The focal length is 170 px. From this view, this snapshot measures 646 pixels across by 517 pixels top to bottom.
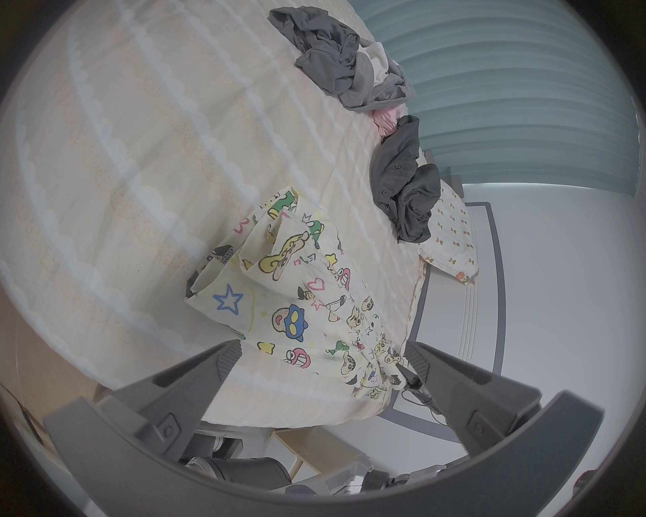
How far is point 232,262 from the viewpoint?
135 millimetres

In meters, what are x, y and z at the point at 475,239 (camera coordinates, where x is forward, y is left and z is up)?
(0.880, -0.963, 0.123)

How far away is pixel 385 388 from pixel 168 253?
589mm

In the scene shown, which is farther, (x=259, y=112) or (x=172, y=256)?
(x=259, y=112)

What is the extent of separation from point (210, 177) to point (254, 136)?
0.073 metres

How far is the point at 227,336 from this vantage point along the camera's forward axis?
156 mm

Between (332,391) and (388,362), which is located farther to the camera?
(388,362)

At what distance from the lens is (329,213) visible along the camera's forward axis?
26.0cm

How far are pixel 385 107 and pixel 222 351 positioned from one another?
552 millimetres

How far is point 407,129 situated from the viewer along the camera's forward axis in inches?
14.60

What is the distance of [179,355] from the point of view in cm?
11.9

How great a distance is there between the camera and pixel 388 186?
357 mm

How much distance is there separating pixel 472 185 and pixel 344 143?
5.231 feet

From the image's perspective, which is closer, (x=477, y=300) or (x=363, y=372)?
(x=363, y=372)

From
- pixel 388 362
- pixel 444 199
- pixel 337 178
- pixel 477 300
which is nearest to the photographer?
pixel 337 178

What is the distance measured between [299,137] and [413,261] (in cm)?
62.3

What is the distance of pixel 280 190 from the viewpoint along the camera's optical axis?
0.195m

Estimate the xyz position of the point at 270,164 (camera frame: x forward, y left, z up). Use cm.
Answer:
(18.4, 6.0, 11.0)

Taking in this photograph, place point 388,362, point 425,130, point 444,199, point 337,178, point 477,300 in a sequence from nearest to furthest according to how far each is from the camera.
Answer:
point 337,178 < point 388,362 < point 477,300 < point 444,199 < point 425,130

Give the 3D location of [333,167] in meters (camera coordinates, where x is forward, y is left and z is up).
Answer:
(0.269, -0.019, 0.151)

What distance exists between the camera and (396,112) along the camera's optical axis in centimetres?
37.2

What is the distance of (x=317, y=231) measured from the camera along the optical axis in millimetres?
209

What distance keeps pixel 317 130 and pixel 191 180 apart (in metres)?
0.206
